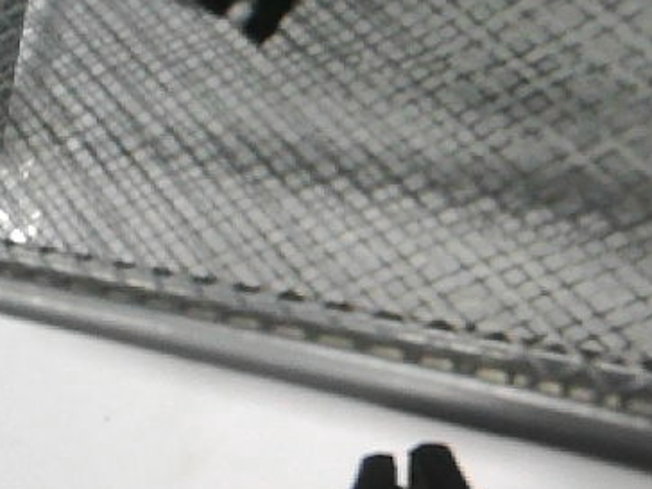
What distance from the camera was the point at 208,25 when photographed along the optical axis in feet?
0.81

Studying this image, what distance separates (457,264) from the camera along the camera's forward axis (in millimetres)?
201

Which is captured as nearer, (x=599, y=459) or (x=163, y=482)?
(x=599, y=459)

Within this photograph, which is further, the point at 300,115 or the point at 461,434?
the point at 300,115

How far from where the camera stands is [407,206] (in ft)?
0.69

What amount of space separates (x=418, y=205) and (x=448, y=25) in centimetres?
4.3

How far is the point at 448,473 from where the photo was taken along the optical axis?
0.334 ft

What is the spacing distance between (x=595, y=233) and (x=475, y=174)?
1.22 inches

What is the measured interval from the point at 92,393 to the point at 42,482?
0.088 feet

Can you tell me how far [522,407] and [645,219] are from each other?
48mm

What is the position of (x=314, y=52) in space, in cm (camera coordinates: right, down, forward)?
(-0.3, -4.8, 22.6)

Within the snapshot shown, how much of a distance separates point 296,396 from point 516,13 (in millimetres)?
103

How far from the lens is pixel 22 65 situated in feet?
0.87

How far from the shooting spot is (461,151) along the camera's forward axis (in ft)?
0.67

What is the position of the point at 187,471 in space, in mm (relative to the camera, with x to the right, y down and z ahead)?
(-34, 56, 220)

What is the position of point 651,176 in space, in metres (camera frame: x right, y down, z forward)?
(0.068, -0.014, 0.182)

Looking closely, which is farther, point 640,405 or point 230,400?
point 230,400

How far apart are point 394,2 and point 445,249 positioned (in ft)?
0.20

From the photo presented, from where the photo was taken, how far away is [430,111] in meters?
0.21

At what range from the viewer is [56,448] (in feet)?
0.79

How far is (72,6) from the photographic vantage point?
0.883 ft
